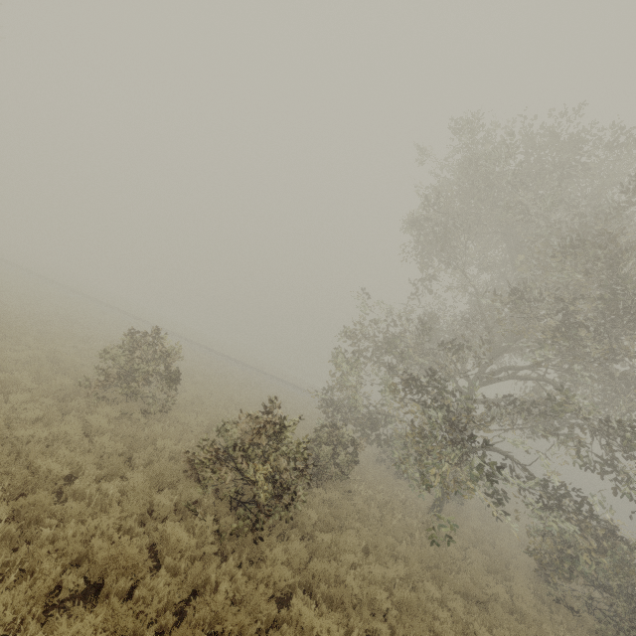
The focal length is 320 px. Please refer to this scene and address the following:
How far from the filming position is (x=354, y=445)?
12594 mm

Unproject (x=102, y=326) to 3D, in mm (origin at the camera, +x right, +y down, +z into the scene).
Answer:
(-16407, 644, 24250)

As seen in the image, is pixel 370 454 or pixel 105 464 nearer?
pixel 105 464

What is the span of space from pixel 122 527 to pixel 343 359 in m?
9.70

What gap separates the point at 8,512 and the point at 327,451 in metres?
9.06

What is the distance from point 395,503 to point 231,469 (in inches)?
350

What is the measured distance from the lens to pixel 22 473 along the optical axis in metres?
6.56

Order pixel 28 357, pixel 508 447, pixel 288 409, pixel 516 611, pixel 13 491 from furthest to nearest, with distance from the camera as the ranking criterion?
pixel 508 447 → pixel 288 409 → pixel 28 357 → pixel 516 611 → pixel 13 491

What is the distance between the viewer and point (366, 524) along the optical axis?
1119cm

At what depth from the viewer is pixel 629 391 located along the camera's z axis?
40.4ft

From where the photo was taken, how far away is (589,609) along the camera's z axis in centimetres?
1148

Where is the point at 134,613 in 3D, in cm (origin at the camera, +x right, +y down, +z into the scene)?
(-273, 441, 474)

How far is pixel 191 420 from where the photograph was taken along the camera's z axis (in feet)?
42.0

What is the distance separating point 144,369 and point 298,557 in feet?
25.6

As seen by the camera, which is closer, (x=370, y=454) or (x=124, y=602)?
(x=124, y=602)

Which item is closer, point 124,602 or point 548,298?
point 124,602

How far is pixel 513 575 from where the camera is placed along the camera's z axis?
12586mm

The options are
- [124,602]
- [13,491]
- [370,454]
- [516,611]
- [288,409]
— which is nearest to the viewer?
[124,602]

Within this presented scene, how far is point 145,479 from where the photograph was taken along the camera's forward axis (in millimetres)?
7984

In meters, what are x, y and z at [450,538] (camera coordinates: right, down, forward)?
(3.67, 6.09, 8.80)
